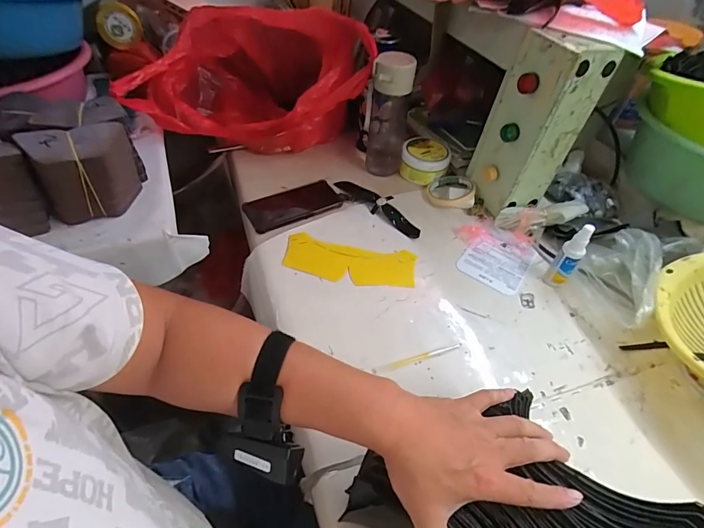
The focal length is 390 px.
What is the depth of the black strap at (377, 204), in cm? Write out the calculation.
Edge pixels: (337, 182), (420, 235)
Physical span ≈ 18.5 cm
Apparent span = √((420 - 337)² + (235 - 182)²) = 98 px
Depth = focal length · physical span / apparent span = 390 · 18.5 / 98 = 73.6 cm
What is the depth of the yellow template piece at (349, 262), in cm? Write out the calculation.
Edge pixels: (285, 251), (414, 274)
Physical span ≈ 21.7 cm
Apparent span = √((414 - 285)² + (274 - 251)²) = 131 px
Depth = focal length · physical span / apparent span = 390 · 21.7 / 131 = 64.6 cm
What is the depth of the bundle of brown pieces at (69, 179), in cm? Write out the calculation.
Edge pixels: (13, 142), (131, 142)
Physical span ≈ 18.9 cm
Apparent span = 131 - 13 = 118 px
Depth = focal length · physical span / apparent span = 390 · 18.9 / 118 = 62.5 cm
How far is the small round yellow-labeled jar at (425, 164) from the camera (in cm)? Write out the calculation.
Edge pixels: (401, 161), (450, 161)
Physical span ≈ 10.8 cm
Apparent span = 450 - 401 = 49 px
Depth = focal length · physical span / apparent span = 390 · 10.8 / 49 = 86.0 cm
